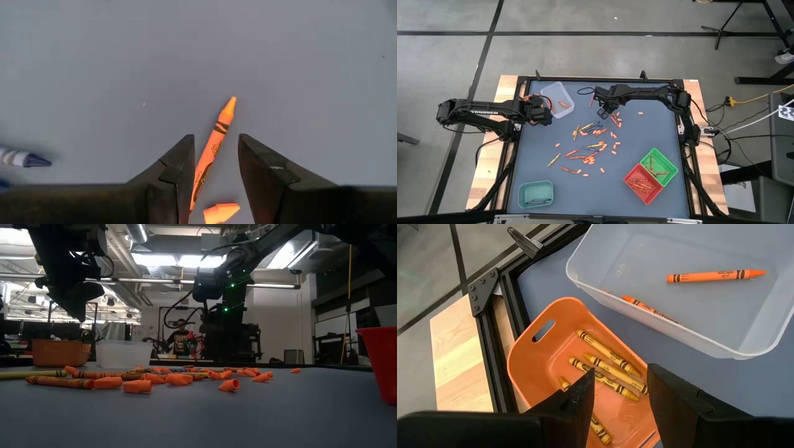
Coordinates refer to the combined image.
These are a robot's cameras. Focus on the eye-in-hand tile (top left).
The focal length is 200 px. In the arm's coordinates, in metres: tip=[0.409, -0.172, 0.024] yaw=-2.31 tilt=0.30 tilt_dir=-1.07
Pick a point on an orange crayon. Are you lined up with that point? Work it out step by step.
Orange crayon: pixel (213, 148)
Going straight down, the gripper lands at: (210, 137)
Gap right in the image ≈ 0.001 m
Gap up in the image ≈ -0.007 m
Image right, in the arm's axes = (cos(yaw), sin(yaw)) = (cos(-2.31), sin(-2.31)) = (-0.674, -0.739)
Image up, in the arm's axes = (-sin(yaw), cos(yaw)) = (0.739, -0.674)
Move = gap right · image right + gap up · image up = 0.001 · (-0.674, -0.739) + (-0.007) · (0.739, -0.674) = (-0.006, 0.004) m
New position = tip + move = (0.409, -0.172) + (-0.006, 0.004) = (0.403, -0.168) m
Length of the move = √((-0.006)² + 0.004²) = 0.007 m
Lined up (within 0.02 m)? 0.007 < 0.02, so yes
